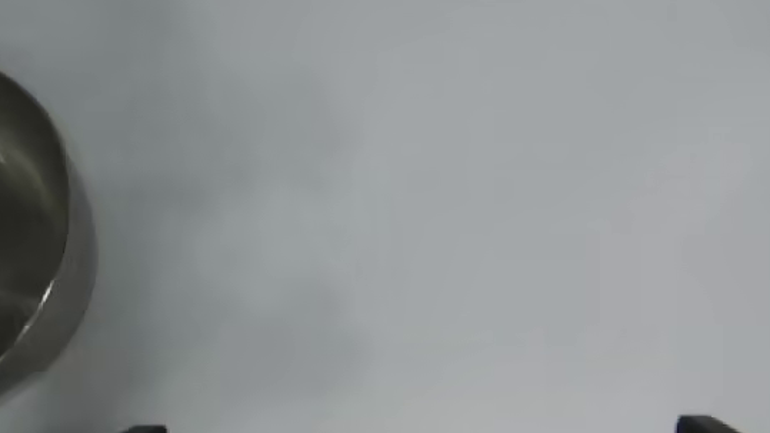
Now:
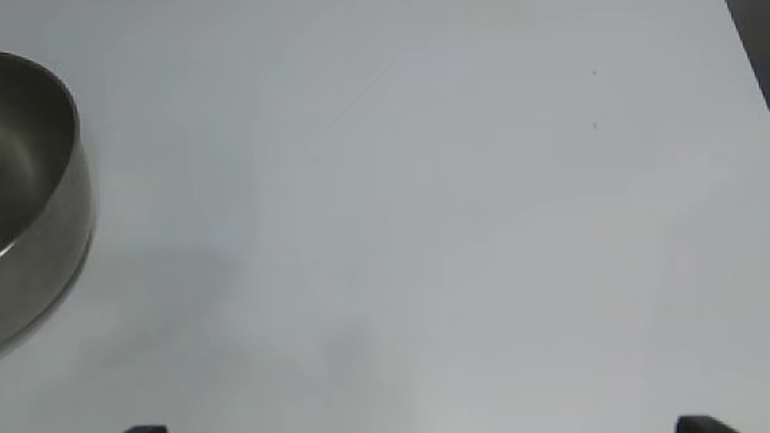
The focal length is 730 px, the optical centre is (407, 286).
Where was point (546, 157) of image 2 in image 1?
[561, 133]
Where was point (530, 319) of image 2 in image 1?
[536, 338]
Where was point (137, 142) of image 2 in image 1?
[126, 111]
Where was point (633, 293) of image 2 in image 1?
[638, 309]
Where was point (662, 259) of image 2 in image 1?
[670, 268]
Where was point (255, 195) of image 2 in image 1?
[257, 183]
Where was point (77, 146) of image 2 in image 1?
[73, 192]
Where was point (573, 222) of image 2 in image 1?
[584, 220]
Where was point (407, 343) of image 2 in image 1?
[417, 366]
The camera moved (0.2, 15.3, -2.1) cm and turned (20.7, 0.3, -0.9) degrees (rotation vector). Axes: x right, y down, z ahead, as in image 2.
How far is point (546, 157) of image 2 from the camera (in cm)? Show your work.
Same point in image 1: (561, 133)
Lens distortion: small
Corrected for the turn = (561, 133) rotated by (-20.7, -0.3, 0.9) degrees = (556, 402)
Shift in y = 402 - 157 = 245 px
Pixels from centre = 402 - 286 = 116 px
Depth = (focal length · move down - pixels from centre · move ahead) / shift = (730 · 15.3 - 116 · (-2.1)) / 245 = (11169 - (-243.6)) / 245 = 11412.6 / 245 = 46.6 cm
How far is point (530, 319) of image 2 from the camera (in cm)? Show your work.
Same point in image 1: (536, 338)
Lens distortion: small
Corrected for the turn = (536, 338) rotated by (-20.7, -0.3, 0.9) degrees = (541, 625)
Shift in y = 625 - 319 = 306 px
Pixels from centre = 625 - 286 = 339 px
Depth = (focal length · move down - pixels from centre · move ahead) / shift = (730 · 15.3 - 339 · (-2.1)) / 306 = (11169 - (-711.9)) / 306 = 11880.9 / 306 = 38.8 cm
